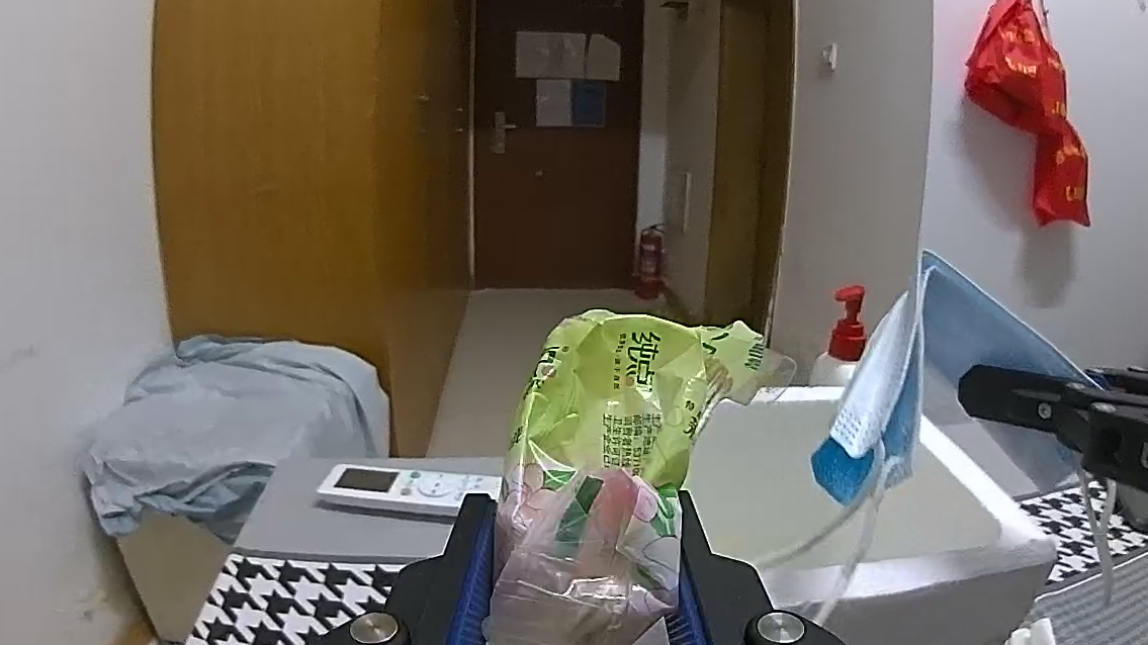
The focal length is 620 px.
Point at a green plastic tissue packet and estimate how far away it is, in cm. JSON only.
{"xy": [617, 400], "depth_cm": 11.5}
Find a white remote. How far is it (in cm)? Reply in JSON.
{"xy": [431, 495], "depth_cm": 48.5}
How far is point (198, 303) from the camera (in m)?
1.350
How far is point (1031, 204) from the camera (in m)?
1.320
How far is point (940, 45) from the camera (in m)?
1.171
